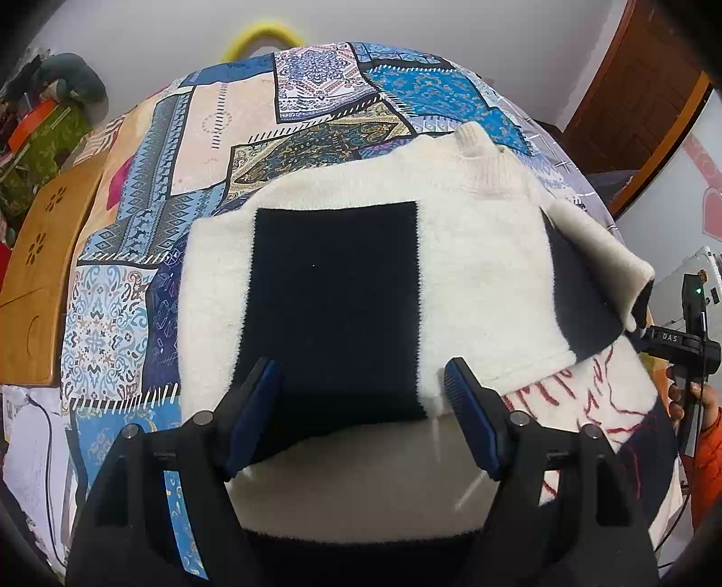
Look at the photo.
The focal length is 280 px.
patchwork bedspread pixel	225,135
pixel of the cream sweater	474,271
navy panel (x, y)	333,311
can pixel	Can not found.
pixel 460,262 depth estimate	15.8 centimeters.
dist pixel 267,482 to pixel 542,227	23.2 centimeters.
